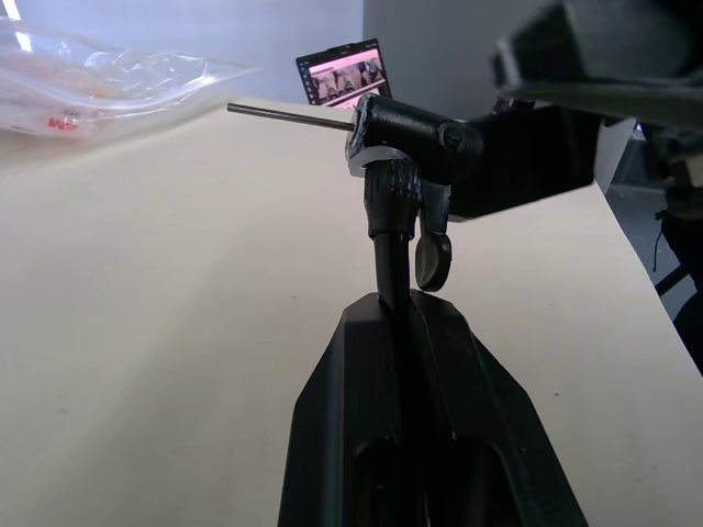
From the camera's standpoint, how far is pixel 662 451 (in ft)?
0.58

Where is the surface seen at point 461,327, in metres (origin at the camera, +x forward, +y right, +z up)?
(0.075, 0.019, -0.011)

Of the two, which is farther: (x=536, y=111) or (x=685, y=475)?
(x=685, y=475)

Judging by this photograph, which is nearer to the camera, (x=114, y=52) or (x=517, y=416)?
(x=517, y=416)

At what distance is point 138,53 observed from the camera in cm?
45.5

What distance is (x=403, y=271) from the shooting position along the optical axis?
0.305ft

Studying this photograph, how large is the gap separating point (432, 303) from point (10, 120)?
1.498 ft

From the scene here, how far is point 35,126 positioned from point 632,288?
48.8 centimetres

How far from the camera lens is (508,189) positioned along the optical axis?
12.7cm

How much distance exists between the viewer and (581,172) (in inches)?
4.94

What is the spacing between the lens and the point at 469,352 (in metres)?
0.07

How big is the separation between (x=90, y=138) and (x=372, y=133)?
0.41 m

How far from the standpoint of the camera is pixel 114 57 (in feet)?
1.46

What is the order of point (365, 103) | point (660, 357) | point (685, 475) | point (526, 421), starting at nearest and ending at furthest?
1. point (526, 421)
2. point (365, 103)
3. point (685, 475)
4. point (660, 357)

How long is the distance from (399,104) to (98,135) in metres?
0.41

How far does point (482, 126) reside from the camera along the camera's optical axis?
0.12 m

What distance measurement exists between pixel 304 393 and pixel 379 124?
0.06 metres

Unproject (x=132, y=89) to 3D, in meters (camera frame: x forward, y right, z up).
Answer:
(0.445, -0.230, 0.181)

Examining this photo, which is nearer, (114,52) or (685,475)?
(685,475)

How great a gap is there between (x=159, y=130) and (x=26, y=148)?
0.12m

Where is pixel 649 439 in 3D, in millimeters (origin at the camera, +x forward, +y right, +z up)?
(181, 125, -74)

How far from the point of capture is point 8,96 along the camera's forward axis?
15.39 inches

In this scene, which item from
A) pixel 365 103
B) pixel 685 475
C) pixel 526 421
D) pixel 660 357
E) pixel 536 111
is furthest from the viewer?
pixel 660 357
